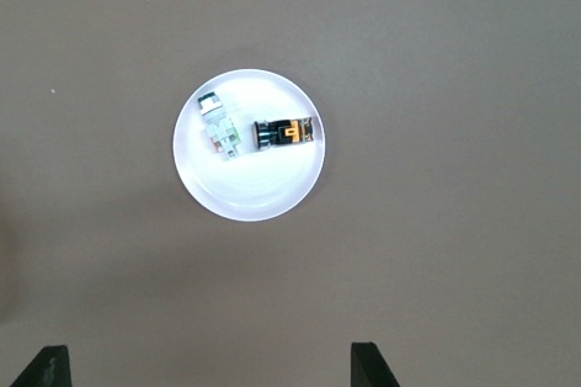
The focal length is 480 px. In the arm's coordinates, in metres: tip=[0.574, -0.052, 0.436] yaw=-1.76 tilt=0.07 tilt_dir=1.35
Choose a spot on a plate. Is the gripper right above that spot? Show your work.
Plate: pixel (259, 184)
Where the gripper would land: (254, 186)
Gap right in the image ≈ 0.006 m
Gap up in the image ≈ 0.003 m
Image right, in the arm's axes = (cos(yaw), sin(yaw)) = (cos(-1.76), sin(-1.76)) = (-0.188, -0.982)
Image up, in the arm's axes = (-sin(yaw), cos(yaw)) = (0.982, -0.188)
Move = gap right × image right + gap up × image up = 0.006 × (-0.188, -0.982) + 0.003 × (0.982, -0.188) = (0.002, -0.006) m
Target = tip + move = (0.574, -0.052) + (0.002, -0.006) = (0.576, -0.058) m
Distance to move = √(0.002² + (-0.006)²) = 0.006 m
Lined up (within 0.02 m)? 0.006 < 0.02, so yes
